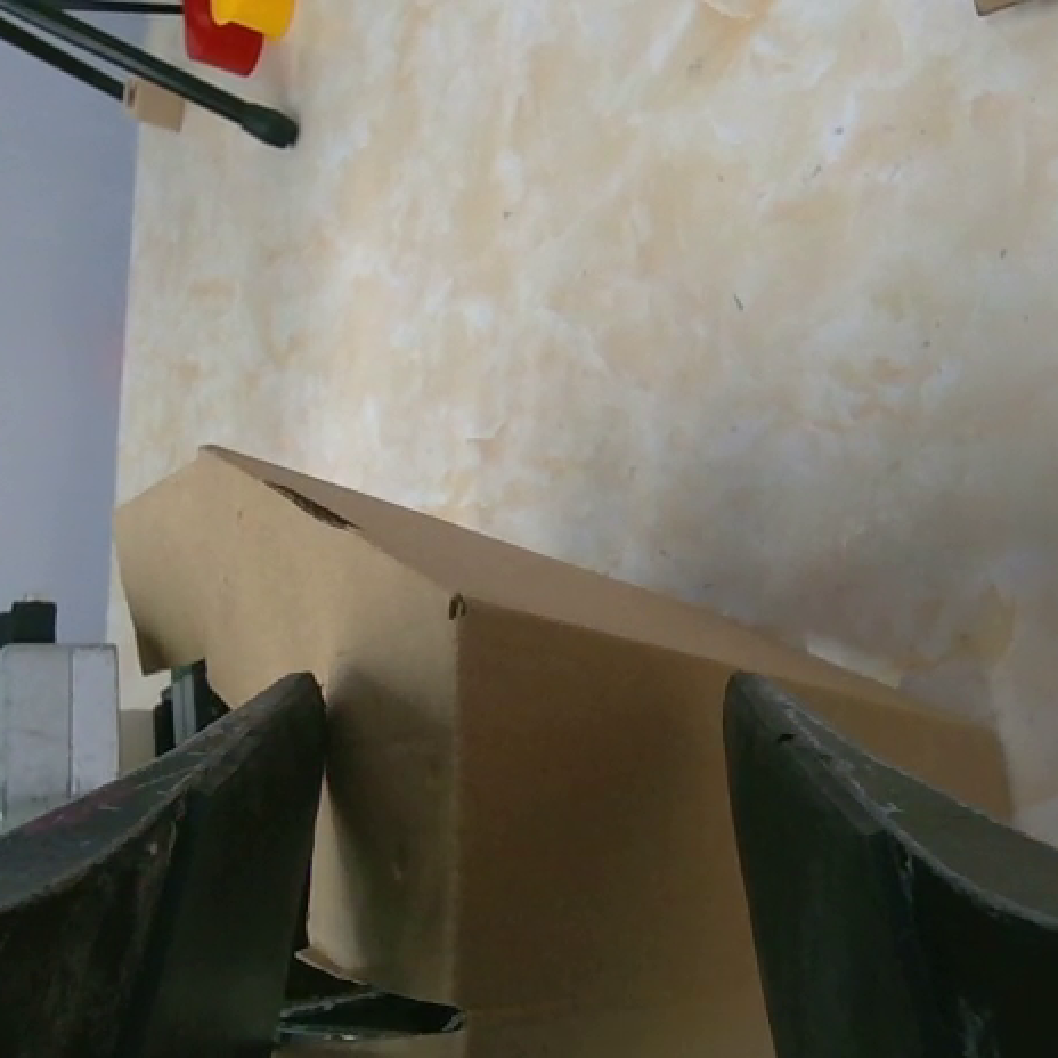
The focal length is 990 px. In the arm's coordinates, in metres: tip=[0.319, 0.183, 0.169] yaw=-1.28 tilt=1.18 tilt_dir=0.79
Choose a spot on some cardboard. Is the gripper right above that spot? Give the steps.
Cardboard: at (525, 899)
Spot straight below the gripper: (524, 690)
Error right in the image ≈ 0.016 m
Error up in the image ≈ -0.026 m
Image right, in the arm's axes = (cos(yaw), sin(yaw)) = (cos(-1.28), sin(-1.28)) = (0.287, -0.958)
Image up, in the arm's axes = (-sin(yaw), cos(yaw)) = (0.958, 0.287)
Move = error right * image right + error up * image up = 0.016 * (0.287, -0.958) + (-0.026) * (0.958, 0.287) = (-0.020, -0.023) m
Goal = tip + move = (0.319, 0.183) + (-0.020, -0.023) = (0.299, 0.160) m
Length of the move = sqrt((-0.020)^2 + (-0.023)^2) = 0.030 m
Lined up (within 0.02 m)? 0.030 >= 0.02, so no
